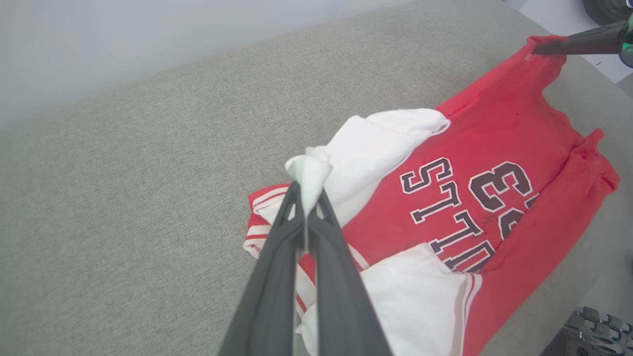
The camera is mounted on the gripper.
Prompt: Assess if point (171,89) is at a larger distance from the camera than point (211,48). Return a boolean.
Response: false

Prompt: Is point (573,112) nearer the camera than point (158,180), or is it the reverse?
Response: point (158,180)

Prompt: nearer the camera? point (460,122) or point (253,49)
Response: point (460,122)

